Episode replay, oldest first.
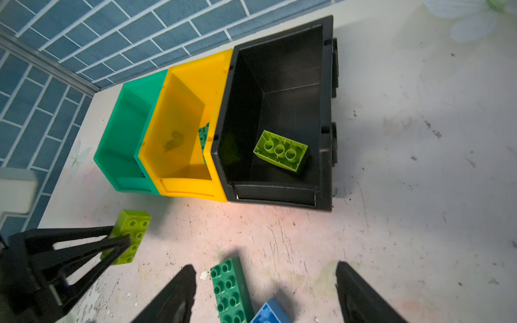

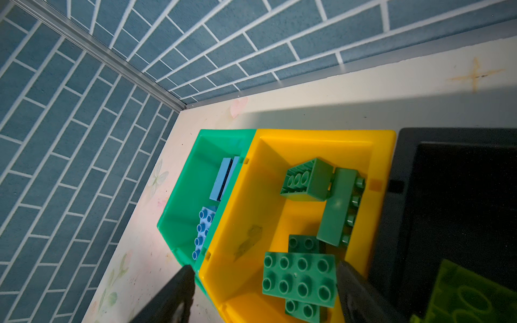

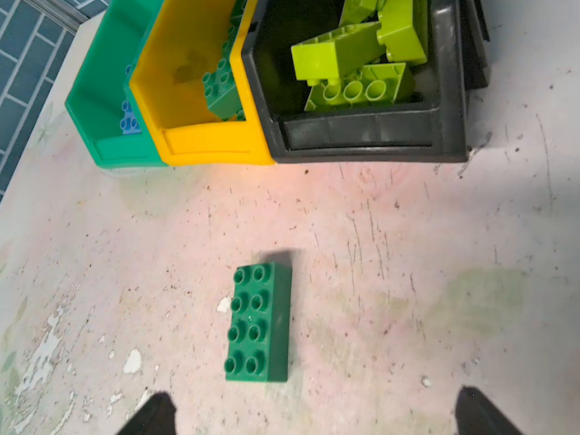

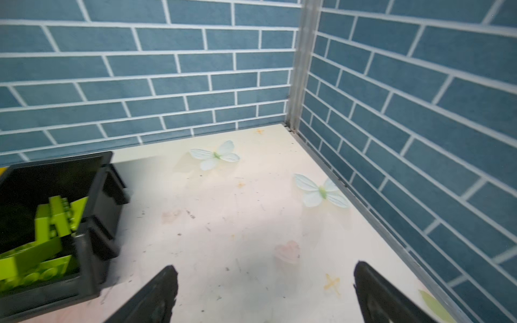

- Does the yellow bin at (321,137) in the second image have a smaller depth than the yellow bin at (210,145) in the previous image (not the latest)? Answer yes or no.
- Yes
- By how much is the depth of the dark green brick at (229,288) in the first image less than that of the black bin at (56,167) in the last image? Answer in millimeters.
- 62 mm
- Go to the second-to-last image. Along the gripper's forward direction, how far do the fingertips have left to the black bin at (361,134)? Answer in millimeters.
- 138 mm
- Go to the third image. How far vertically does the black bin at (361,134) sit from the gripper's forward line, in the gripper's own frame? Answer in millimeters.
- Up 21 mm
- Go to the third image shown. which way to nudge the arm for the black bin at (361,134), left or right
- Right
